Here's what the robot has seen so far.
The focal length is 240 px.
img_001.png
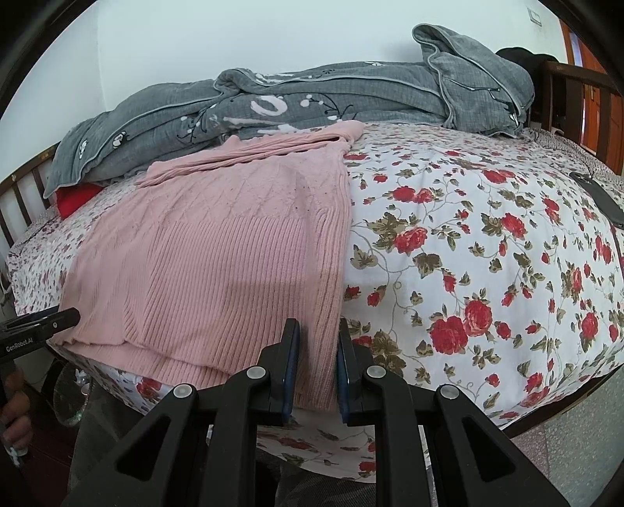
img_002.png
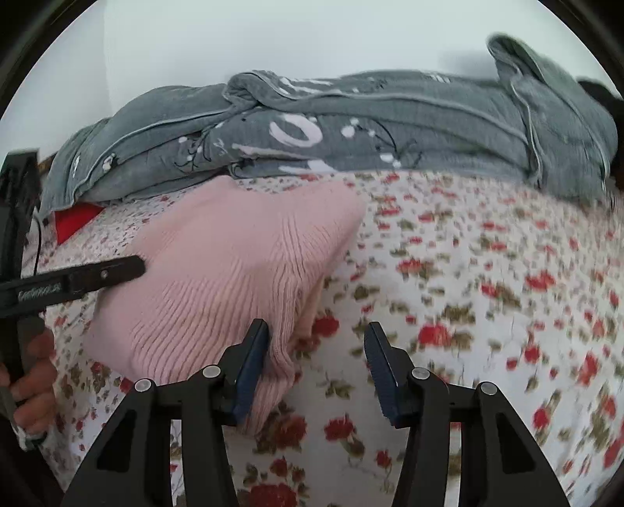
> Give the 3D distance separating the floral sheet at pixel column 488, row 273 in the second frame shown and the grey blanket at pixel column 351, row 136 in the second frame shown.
311 mm
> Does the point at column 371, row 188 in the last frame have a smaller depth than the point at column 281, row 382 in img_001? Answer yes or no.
No
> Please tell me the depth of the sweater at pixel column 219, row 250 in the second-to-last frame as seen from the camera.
146 mm
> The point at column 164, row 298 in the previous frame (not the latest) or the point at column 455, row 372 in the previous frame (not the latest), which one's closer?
The point at column 455, row 372 in the previous frame (not the latest)
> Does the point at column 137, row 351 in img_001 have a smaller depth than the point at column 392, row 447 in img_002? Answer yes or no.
No
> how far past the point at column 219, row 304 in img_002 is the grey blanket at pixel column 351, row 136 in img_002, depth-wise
234 mm
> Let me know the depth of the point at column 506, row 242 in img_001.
121 mm
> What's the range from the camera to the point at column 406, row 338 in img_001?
113 mm
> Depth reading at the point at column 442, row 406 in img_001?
59 mm
